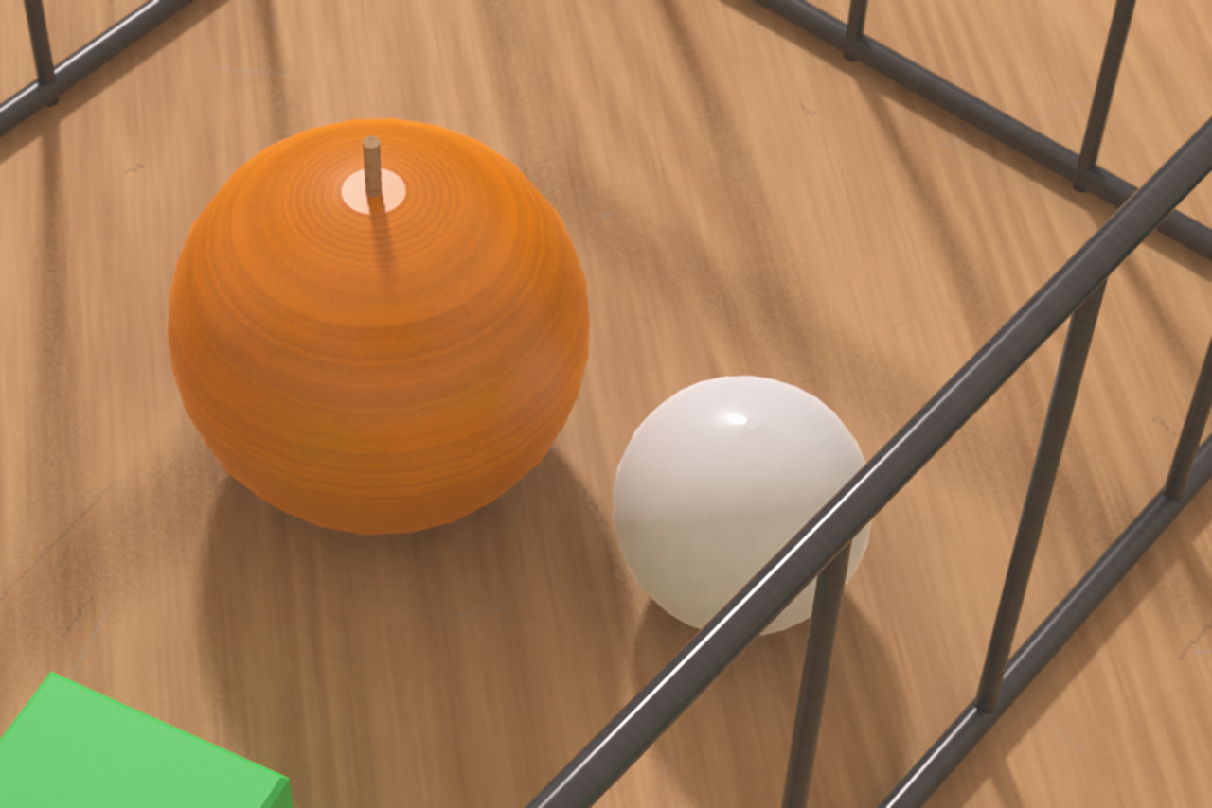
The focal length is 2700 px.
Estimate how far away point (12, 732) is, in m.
0.362
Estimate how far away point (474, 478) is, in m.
0.404
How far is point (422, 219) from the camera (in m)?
0.395
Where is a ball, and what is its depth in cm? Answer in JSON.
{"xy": [727, 491], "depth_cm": 39.3}
